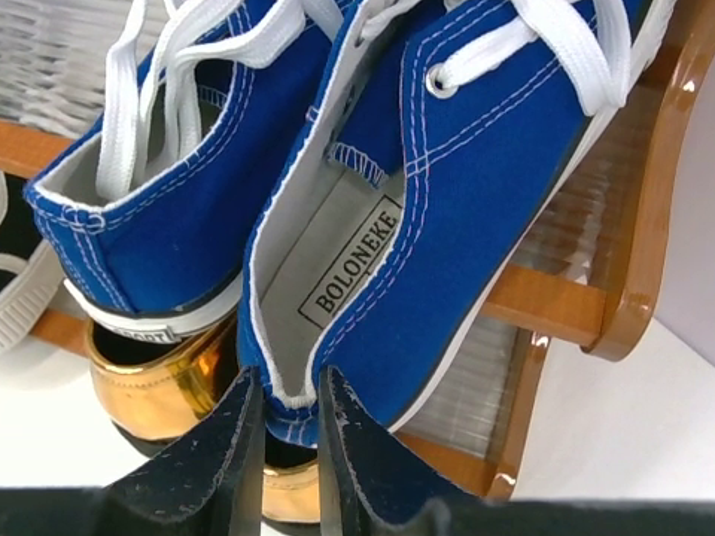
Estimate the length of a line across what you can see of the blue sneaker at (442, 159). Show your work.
True size ≈ 7.1 cm
Edge pixels: (325, 81), (533, 219)
Size in pixels = √((533 − 325)² + (219 − 81)²) = 250 px
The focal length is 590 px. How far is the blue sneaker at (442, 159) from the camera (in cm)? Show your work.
Distance = focal length × true size / size in pixels = 590 × 7.1 / 250 = 16.8 cm
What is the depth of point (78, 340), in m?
0.354
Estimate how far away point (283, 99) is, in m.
0.175
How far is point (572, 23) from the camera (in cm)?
15.3
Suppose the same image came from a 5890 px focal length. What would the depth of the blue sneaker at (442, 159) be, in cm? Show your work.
Distance = focal length × true size / size in pixels = 5890 × 7.1 / 250 = 167.3 cm
